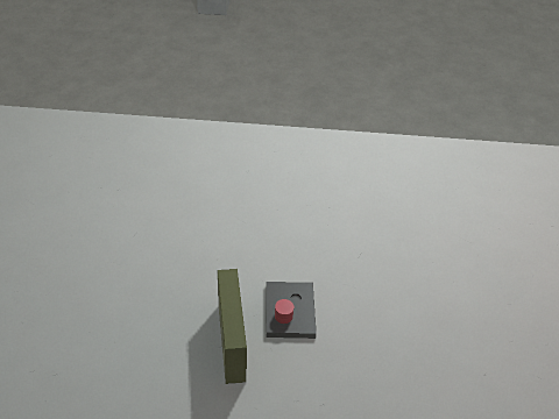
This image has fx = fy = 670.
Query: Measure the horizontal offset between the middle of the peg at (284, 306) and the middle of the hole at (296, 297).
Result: 0.03 m
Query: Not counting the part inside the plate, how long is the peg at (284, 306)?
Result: 0.02 m
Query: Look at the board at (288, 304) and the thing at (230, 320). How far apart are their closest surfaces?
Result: 0.03 m
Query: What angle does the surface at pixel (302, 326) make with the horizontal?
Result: 0 degrees
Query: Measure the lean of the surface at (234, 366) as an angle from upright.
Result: 0 degrees
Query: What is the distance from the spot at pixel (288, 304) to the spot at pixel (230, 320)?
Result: 0.10 m
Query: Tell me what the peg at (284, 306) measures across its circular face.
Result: 0.02 m
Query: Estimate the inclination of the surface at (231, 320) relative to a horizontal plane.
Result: 0 degrees
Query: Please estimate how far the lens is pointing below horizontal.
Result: 46 degrees
